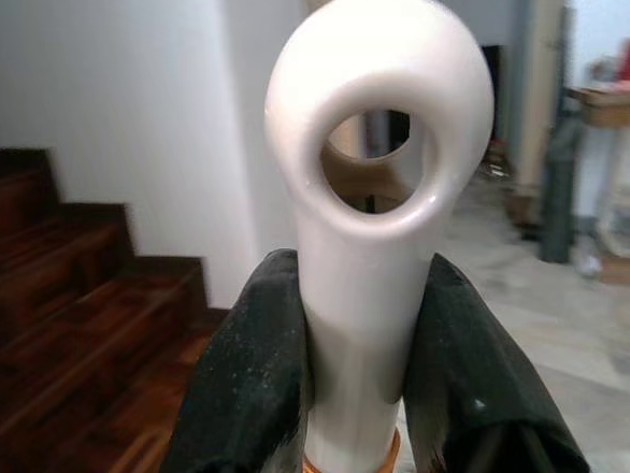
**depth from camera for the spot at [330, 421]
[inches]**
Estimated at 3.2 in.

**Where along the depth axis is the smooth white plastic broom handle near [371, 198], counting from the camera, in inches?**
Close to 2.7 in.

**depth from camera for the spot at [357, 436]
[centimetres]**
I'd say 8.5 cm.

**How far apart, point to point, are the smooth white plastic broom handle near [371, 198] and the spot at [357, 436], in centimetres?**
4.8 cm

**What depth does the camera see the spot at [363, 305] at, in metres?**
0.064 m, roughly.

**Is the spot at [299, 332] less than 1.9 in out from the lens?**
No.

